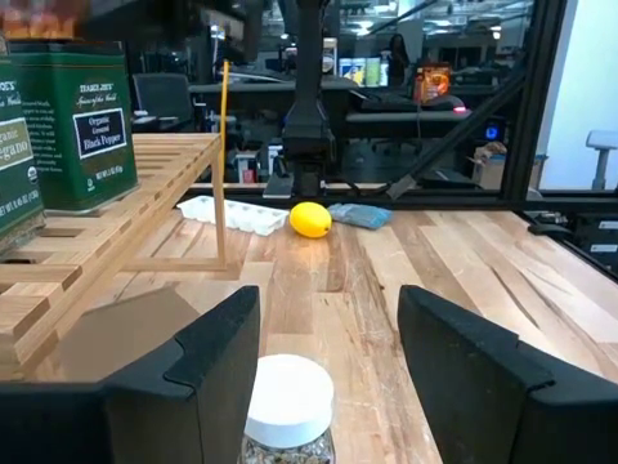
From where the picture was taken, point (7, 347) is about 108 millimeters away.
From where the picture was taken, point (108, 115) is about 215 millimeters away.
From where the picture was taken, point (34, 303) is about 120 millimeters away.
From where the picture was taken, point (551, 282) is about 512 millimeters away.
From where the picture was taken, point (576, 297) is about 481 millimeters away.
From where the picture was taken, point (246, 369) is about 87 millimeters away.
